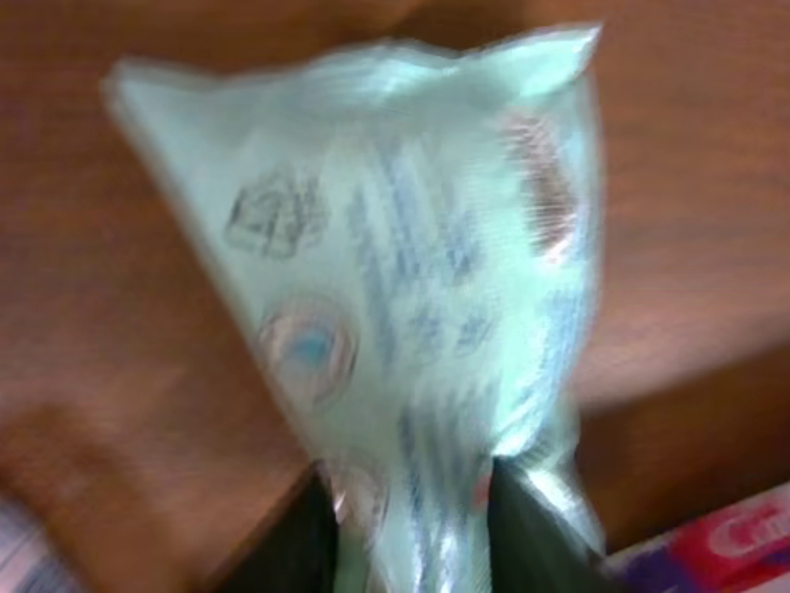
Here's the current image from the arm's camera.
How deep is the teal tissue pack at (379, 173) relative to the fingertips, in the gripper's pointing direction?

0.020 m

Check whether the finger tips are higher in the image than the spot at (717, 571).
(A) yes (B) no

A

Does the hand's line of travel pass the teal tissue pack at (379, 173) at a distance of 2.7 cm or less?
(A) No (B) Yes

A

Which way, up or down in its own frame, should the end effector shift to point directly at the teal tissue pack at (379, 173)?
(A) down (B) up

B

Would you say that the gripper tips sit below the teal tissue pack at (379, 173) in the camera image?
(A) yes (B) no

A

